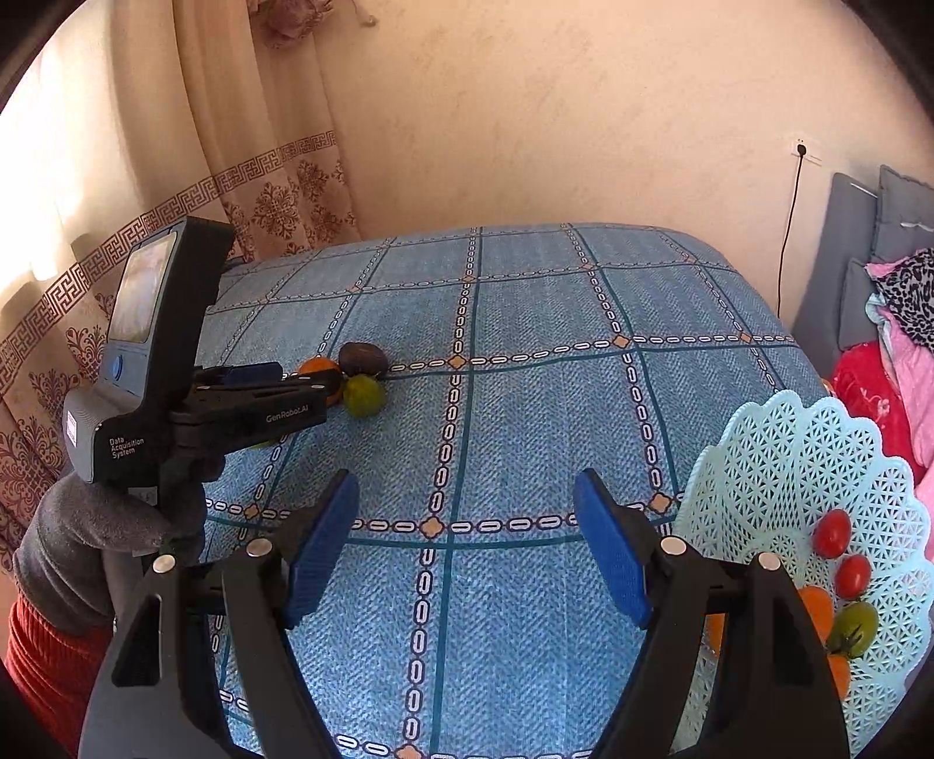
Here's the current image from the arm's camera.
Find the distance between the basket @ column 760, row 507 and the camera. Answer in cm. 13.8cm or so.
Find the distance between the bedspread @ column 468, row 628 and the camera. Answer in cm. 14.3cm or so.
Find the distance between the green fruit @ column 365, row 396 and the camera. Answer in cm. 23.7cm or so.
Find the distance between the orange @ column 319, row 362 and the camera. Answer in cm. 25.3cm or so.
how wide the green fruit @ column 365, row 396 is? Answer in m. I'd estimate 0.030m.
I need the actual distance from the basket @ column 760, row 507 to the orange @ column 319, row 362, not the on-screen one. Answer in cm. roughly 30.6cm
